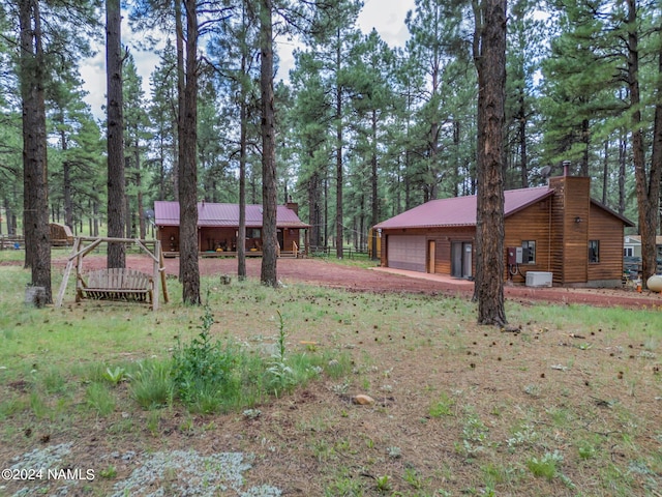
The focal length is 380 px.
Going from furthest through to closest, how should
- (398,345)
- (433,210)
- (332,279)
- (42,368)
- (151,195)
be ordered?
(151,195)
(433,210)
(332,279)
(398,345)
(42,368)

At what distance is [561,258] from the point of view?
17047 millimetres

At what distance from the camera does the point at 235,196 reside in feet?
136

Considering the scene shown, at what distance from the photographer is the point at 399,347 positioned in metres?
5.01

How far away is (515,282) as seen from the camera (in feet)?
55.3

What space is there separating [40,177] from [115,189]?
187 cm

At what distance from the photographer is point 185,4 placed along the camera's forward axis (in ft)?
25.0

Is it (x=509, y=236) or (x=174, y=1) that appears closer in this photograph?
(x=174, y=1)

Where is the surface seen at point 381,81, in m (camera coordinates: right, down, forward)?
(3.25, -10.82, 24.77)

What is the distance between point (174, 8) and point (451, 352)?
29.1 feet

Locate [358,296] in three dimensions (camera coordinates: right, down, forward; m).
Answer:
(0.75, 1.32, 10.52)

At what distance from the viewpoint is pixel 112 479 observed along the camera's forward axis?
7.13 ft

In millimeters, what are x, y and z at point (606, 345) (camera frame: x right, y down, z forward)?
(3794, 1331, 5262)

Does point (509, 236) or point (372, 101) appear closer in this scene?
point (509, 236)

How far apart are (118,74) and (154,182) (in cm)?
3020

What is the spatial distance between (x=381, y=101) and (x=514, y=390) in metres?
21.9

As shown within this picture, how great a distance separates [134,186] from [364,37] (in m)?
19.7

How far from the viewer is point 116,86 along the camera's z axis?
29.7 ft

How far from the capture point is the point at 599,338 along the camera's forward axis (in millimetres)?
5695

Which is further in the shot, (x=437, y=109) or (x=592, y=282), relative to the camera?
(x=437, y=109)

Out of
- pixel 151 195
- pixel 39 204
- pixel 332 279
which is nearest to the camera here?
pixel 39 204

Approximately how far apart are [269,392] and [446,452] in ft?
5.10

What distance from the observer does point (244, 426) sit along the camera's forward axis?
9.23 ft
